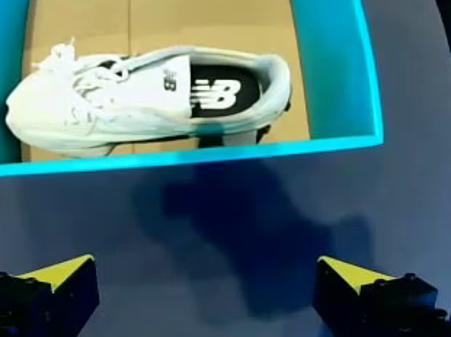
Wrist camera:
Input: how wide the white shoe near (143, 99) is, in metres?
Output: 0.075 m
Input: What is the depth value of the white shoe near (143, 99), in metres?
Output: 0.243 m
